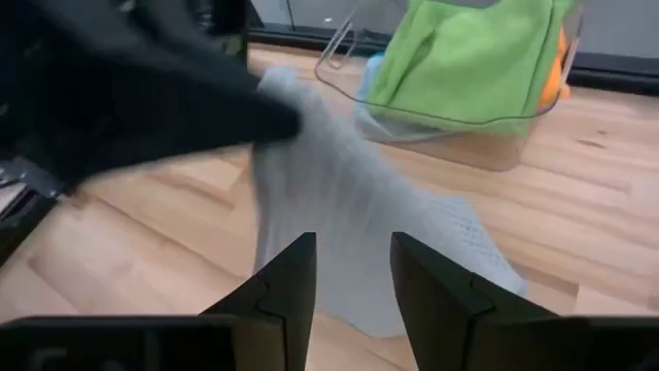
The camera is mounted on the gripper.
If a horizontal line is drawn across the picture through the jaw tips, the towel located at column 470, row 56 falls above it.
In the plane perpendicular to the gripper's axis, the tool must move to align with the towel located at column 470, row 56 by 0.142m right and 0.062m up.
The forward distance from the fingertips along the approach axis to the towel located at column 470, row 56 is 0.290m.
